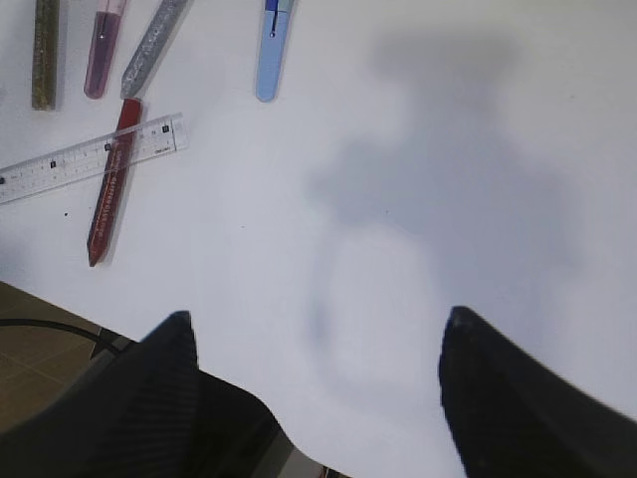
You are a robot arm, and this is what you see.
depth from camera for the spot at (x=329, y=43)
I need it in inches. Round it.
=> 15 inches
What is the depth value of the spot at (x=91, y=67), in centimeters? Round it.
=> 39 centimeters
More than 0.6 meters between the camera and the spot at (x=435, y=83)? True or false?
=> false
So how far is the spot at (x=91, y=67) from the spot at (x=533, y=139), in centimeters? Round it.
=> 34 centimeters
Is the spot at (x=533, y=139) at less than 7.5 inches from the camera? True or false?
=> false
